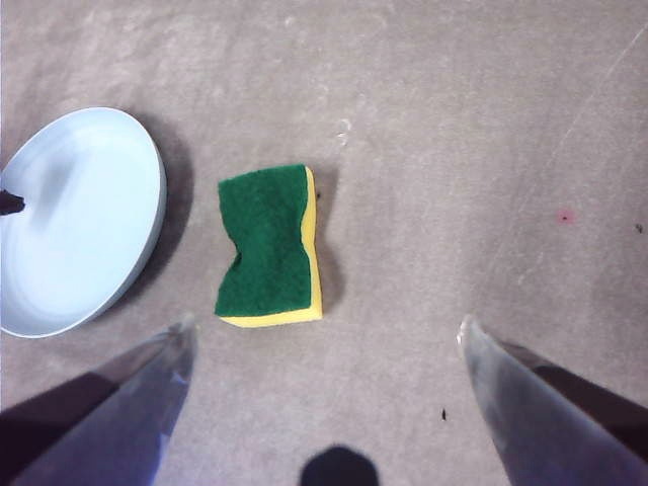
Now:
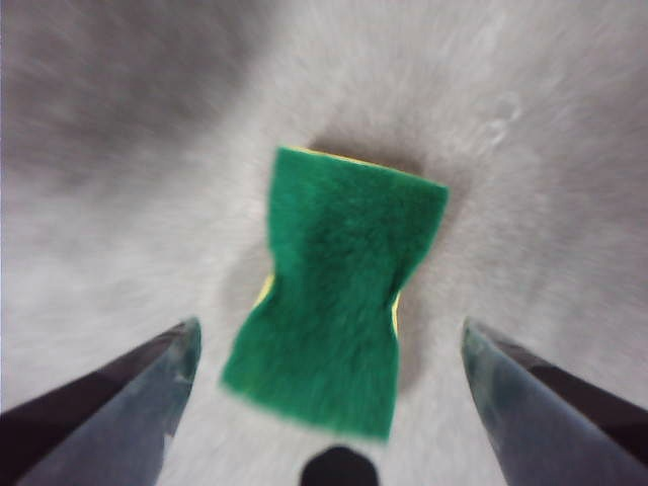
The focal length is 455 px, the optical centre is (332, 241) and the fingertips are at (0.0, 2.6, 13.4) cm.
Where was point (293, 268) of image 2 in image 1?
[242, 241]
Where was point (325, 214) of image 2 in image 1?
[247, 203]
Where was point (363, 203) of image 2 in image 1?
[264, 189]
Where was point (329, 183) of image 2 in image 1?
[245, 187]
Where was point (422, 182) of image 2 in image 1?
[290, 166]
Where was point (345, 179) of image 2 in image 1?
[252, 181]
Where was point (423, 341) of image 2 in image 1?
[340, 265]
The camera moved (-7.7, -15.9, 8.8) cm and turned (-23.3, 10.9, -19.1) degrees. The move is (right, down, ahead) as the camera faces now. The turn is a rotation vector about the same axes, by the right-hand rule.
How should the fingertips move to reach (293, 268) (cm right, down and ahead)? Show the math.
In image 1: (242, 241)
Lens distortion: small
Without the rotation = (242, 241) rotated by (23.3, -10.9, 19.1) degrees = (173, -11)
Parallax in y = -11 - 268 = -279 px
Pixels from centre = -11 - 241 = -252 px
Depth = (focal length * move down - pixels from centre * move ahead) / parallax = (455 * (-15.9) - (-252) * 8.8) / (-279) = (-7234.5 - (-2217.6)) / (-279) = -5016.9 / (-279) = 18.0 cm
Right of the camera = (x - centre x) * depth / focal length = (293 - 332) * 18.0 / 455 = -1.5 cm
Down from the camera = (y - centre y) * depth / focal length = (268 - 241) * 18.0 / 455 = 1.1 cm
From the fingertips = (right, down, depth) - fingertips = (-1.5, 1.1, 18.0) - (0.0, 2.6, 13.4) = (-1.5, -1.5, 4.6) cm
If I closed now, would that point be between the fingertips? no
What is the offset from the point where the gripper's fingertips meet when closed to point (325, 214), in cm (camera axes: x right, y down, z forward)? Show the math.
In image 1: (247, 203)
Lens distortion: small
Without the rotation = (247, 203) rotated by (23.3, -10.9, 19.1) degrees = (190, -57)
Parallax in y = -57 - 214 = -271 px
Pixels from centre = -57 - 241 = -298 px
Depth = (focal length * move down - pixels from centre * move ahead) / parallax = (455 * (-15.9) - (-298) * 8.8) / (-271) = (-7234.5 - (-2622.4)) / (-271) = -4612.1 / (-271) = 17.0 cm
Right of the camera = (x - centre x) * depth / focal length = (325 - 332) * 17.0 / 455 = -0.3 cm
Down from the camera = (y - centre y) * depth / focal length = (214 - 241) * 17.0 / 455 = -1.0 cm
From the fingertips = (right, down, depth) - fingertips = (-0.3, -1.0, 17.0) - (0.0, 2.6, 13.4) = (-0.3, -3.6, 3.6) cm
If I closed now, would that point be between the fingertips? no
